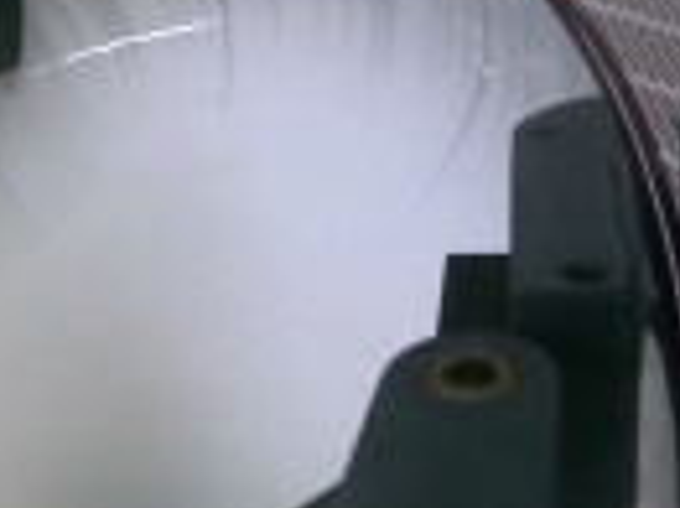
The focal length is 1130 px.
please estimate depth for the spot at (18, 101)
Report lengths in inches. 7.8 in
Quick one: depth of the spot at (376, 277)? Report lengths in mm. 173 mm
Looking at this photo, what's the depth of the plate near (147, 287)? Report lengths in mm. 193 mm
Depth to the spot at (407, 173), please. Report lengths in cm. 16.9 cm
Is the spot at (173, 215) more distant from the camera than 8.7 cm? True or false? True
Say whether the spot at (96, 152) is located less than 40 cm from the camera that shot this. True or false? True
